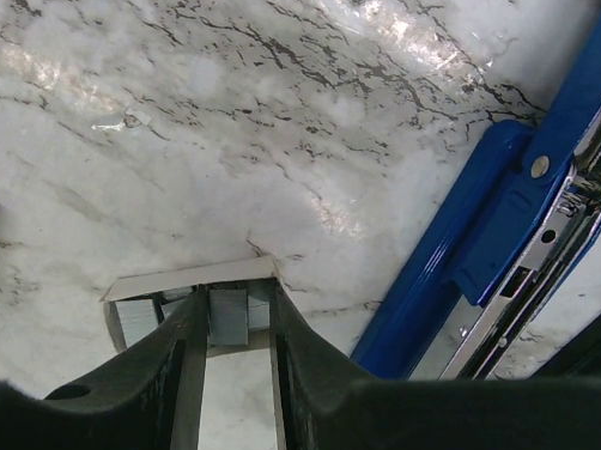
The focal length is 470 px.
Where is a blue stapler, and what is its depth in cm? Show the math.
Location: (534, 195)
Endpoints: (476, 146), (597, 235)
Size in the image = √((597 − 476)² + (235 − 146)²) = 150 px
Actual size ≈ 3.9 cm
Depth = focal length × actual size ÷ size in the image = 470 × 3.9 ÷ 150 = 12.2 cm
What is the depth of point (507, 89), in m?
0.131
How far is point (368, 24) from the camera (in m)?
0.122
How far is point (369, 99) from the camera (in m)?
0.132
